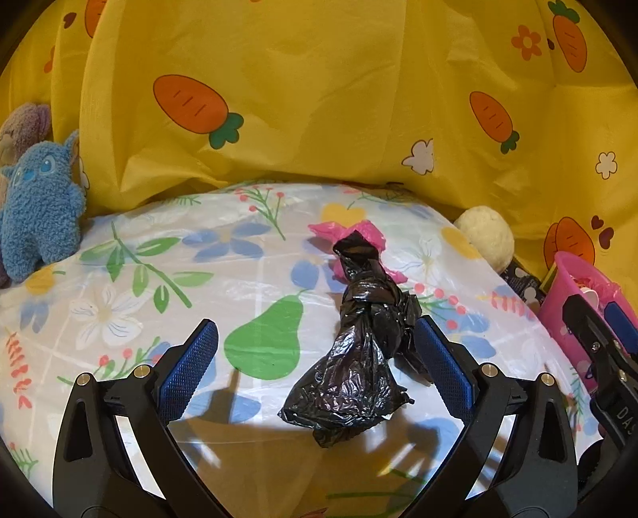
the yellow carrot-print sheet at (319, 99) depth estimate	268 mm
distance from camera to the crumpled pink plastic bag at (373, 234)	231 mm
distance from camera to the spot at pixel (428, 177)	350 mm
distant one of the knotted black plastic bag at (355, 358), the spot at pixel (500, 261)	the spot at pixel (500, 261)
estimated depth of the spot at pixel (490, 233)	345 mm
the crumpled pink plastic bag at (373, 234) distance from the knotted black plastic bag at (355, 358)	140 mm
